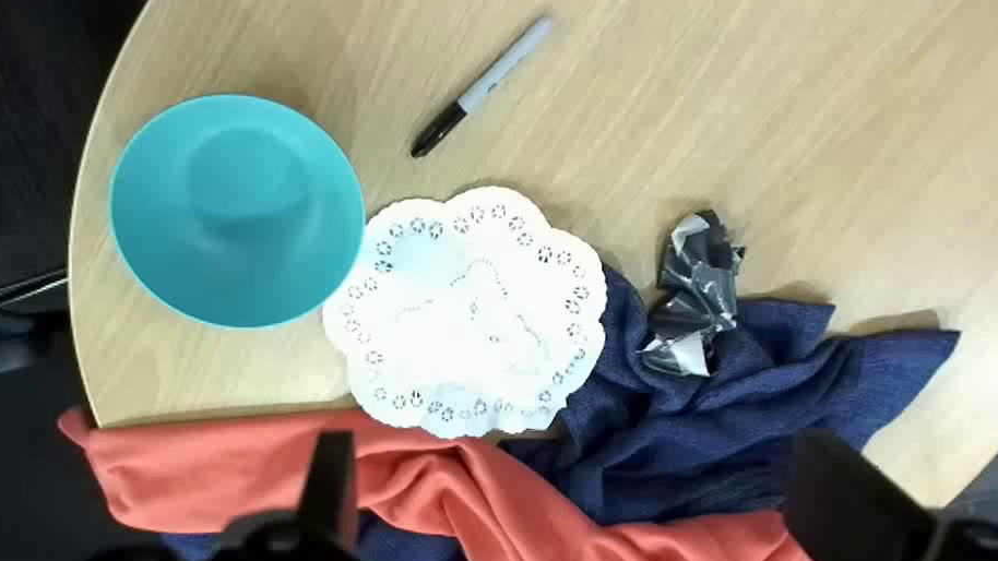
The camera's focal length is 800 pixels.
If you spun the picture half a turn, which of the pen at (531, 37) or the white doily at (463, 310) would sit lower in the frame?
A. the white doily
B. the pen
B. the pen
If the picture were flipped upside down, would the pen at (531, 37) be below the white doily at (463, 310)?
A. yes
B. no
A. yes
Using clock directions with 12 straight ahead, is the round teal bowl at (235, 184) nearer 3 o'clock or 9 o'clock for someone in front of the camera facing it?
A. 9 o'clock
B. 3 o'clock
B. 3 o'clock
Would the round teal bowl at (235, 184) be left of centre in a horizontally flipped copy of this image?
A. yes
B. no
B. no
